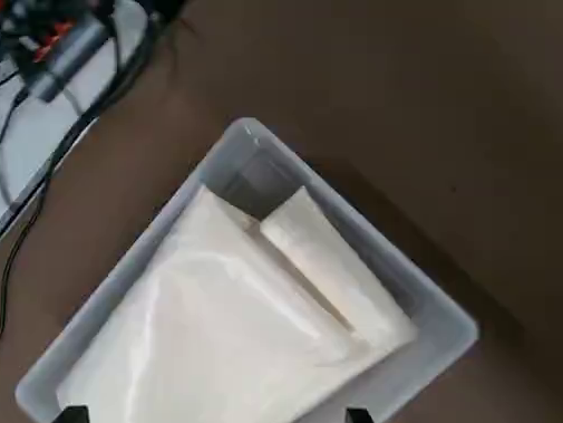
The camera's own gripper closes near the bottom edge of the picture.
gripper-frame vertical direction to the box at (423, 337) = down
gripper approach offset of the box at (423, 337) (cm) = 22.2
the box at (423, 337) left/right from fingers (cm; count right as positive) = 16.1
